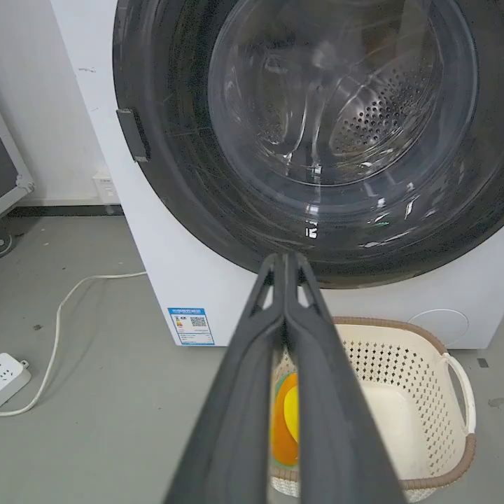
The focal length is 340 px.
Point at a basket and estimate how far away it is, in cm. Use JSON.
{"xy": [398, 355], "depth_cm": 57.4}
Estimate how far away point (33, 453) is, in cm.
56.7
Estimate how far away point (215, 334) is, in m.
0.652
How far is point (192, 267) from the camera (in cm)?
54.8
